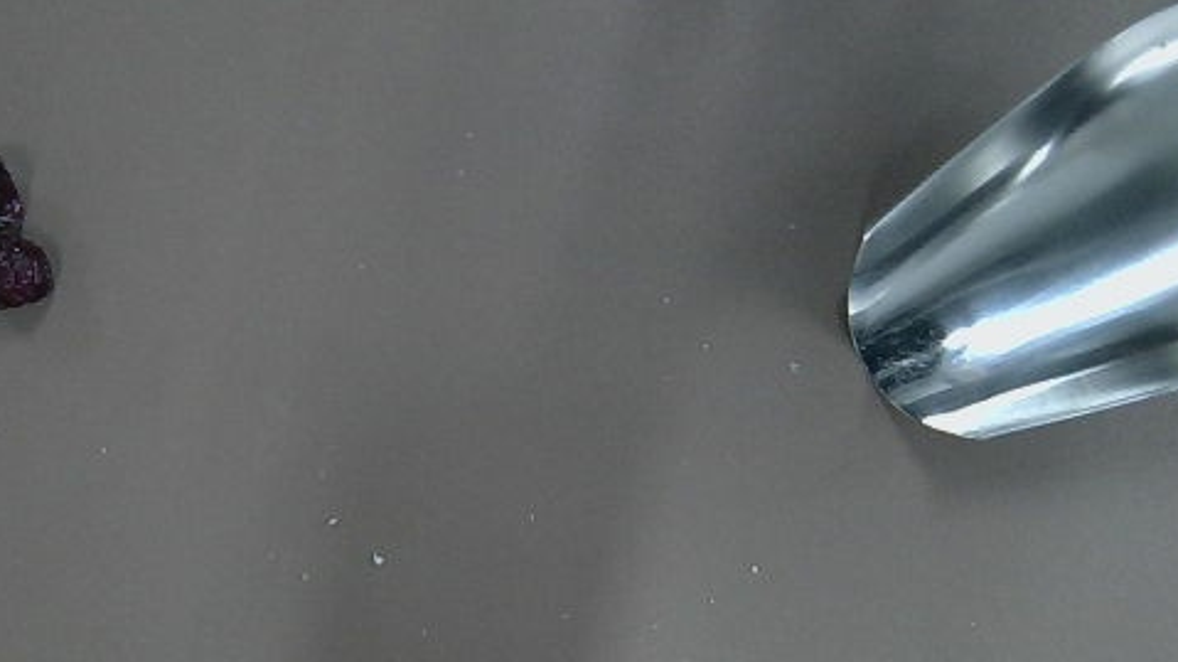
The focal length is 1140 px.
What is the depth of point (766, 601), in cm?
34.4
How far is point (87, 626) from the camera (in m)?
0.38
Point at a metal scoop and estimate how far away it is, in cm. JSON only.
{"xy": [1085, 264], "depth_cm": 31.3}
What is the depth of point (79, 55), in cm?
38.2
